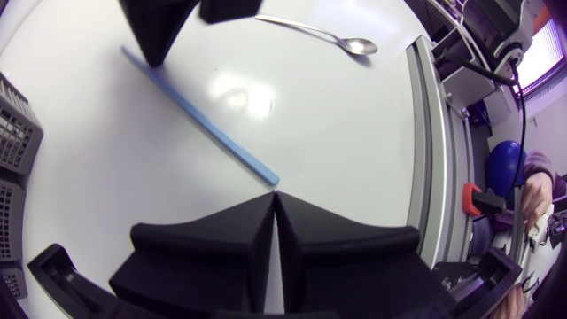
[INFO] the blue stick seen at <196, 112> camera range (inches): 5.0
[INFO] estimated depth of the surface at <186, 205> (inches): 4.3
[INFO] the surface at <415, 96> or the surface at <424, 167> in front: surface at <424, 167>
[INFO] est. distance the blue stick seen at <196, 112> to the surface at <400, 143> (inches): 7.0
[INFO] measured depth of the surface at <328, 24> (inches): 7.6
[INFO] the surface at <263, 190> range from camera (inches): 4.8
